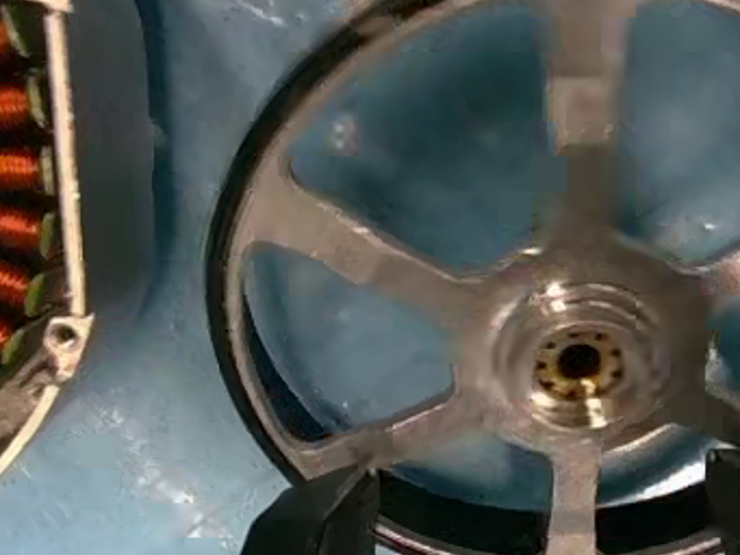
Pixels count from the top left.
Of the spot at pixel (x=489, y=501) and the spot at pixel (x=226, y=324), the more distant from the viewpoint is the spot at pixel (x=489, y=501).
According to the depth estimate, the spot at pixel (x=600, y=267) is 93 mm from the camera.
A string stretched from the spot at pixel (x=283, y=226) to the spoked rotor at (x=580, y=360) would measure 37 mm.
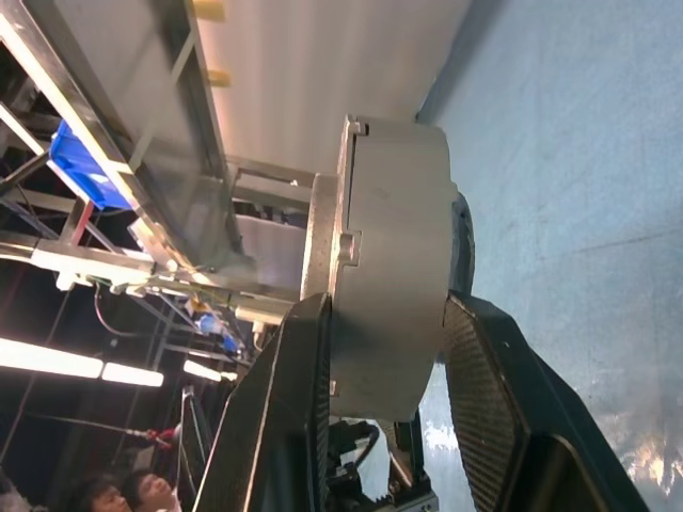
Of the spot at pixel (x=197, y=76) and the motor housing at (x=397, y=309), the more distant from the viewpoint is the spot at pixel (x=197, y=76).
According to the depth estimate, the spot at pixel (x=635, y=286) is 182 mm from the camera.
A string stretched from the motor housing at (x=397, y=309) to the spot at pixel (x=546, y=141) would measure 252 mm.
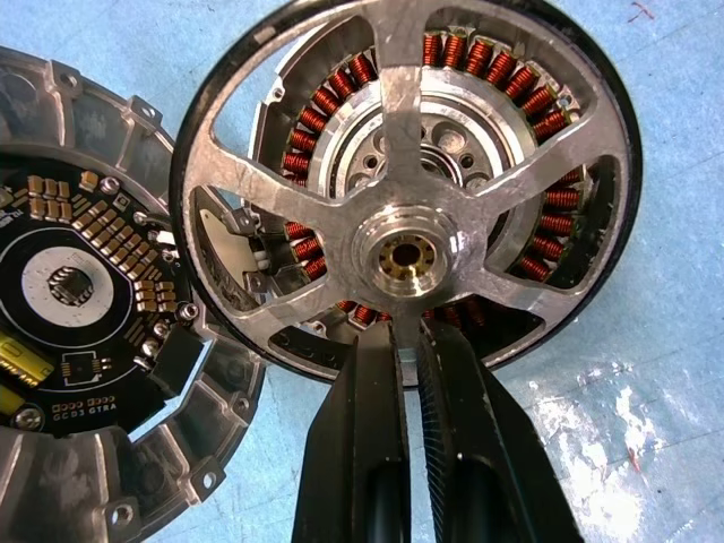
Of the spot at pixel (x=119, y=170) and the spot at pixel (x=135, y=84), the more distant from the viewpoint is the spot at pixel (x=135, y=84).
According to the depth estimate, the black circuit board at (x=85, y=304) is 87 mm from the camera.
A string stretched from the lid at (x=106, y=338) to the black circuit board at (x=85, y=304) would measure 8 mm.
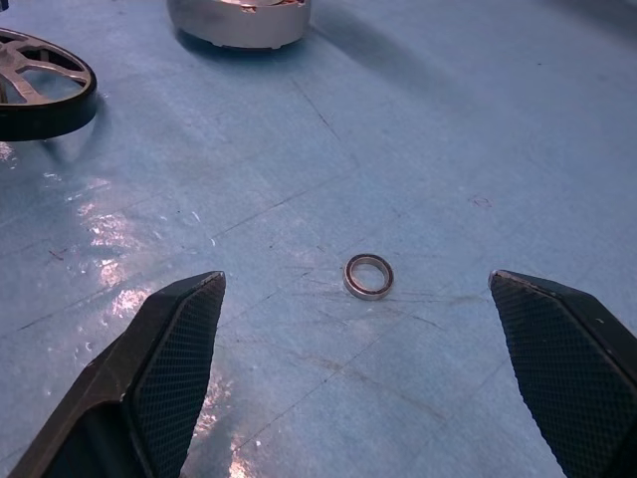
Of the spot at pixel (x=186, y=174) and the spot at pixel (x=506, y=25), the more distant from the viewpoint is the spot at pixel (x=506, y=25).
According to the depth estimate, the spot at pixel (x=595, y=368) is 66 mm from the camera.
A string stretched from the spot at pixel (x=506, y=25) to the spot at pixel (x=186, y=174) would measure 336 mm.
